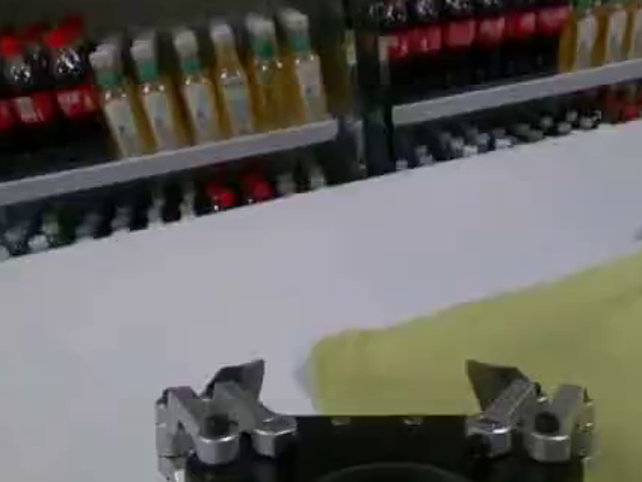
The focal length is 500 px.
Operator: does point <111, 165> sit closer to the lens than point <576, 313> does
A. No
B. Yes
Robot: A
Operator: quick q: point <290, 401> under 70 centimeters from the cam?
A. No
B. Yes
Robot: B
Operator: the camera and point <117, 33> more than 300 centimeters apart?
A. Yes
B. No
Robot: B
Operator: Depth check: is point <141, 206> in front of point <144, 55> from the camera's point of view?
A. Yes
B. No
Robot: B
Operator: Work out how far point <292, 411> is from the camera's viewpoint.
A. 15 centimeters
B. 49 centimeters
C. 27 centimeters
Robot: C
